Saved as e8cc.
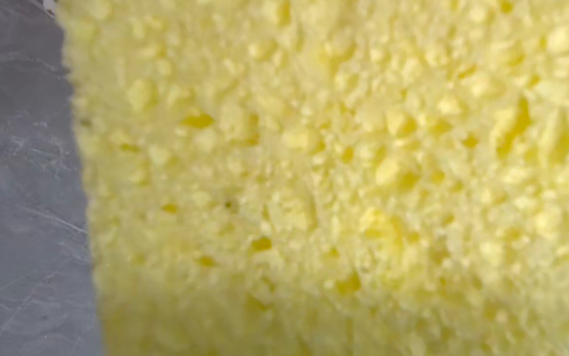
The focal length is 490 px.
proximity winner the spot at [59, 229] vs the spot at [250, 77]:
The spot at [250, 77]
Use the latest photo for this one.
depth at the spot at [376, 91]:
6.5 centimetres
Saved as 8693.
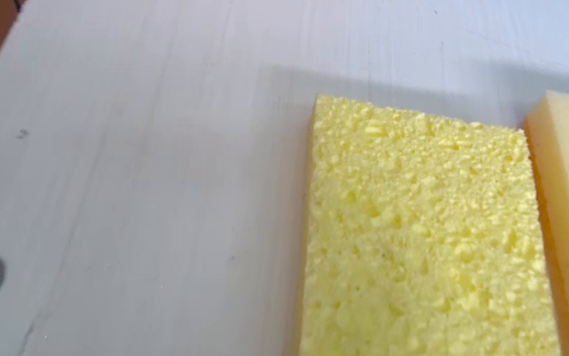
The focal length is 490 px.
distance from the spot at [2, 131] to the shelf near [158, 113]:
4.2 centimetres
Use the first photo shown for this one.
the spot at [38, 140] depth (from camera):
40.8 centimetres
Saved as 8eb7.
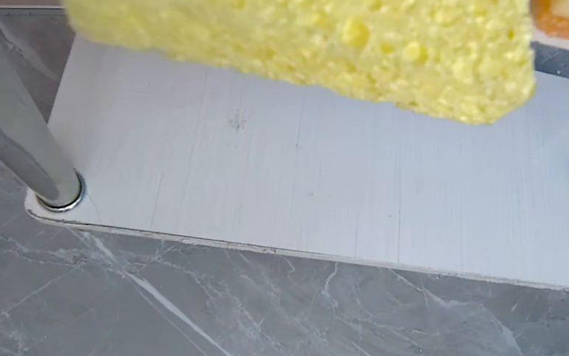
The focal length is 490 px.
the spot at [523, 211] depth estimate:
40.2 centimetres
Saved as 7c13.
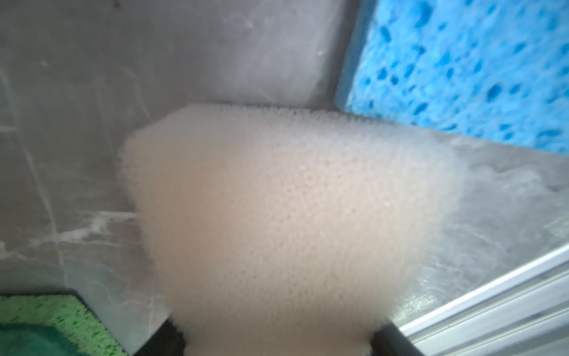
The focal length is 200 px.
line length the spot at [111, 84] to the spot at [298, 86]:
6.0 centimetres
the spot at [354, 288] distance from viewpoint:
7.2 centimetres
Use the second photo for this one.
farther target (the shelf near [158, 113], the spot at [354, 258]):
The shelf near [158, 113]
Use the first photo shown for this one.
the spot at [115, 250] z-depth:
7.8 centimetres
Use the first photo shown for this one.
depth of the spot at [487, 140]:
6.4 centimetres
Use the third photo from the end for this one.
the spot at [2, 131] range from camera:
15.5 centimetres
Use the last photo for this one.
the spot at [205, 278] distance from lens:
8.0 centimetres
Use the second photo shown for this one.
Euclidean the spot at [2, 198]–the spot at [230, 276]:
6.4 centimetres
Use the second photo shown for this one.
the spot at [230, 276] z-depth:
14.5 centimetres
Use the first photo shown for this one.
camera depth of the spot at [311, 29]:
6.5 centimetres
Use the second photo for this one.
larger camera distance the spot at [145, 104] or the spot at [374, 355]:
The spot at [145, 104]
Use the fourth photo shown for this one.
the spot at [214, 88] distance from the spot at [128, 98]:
2.9 centimetres
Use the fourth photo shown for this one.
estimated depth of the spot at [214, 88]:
6.3 centimetres
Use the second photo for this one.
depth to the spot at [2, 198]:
14.5 centimetres
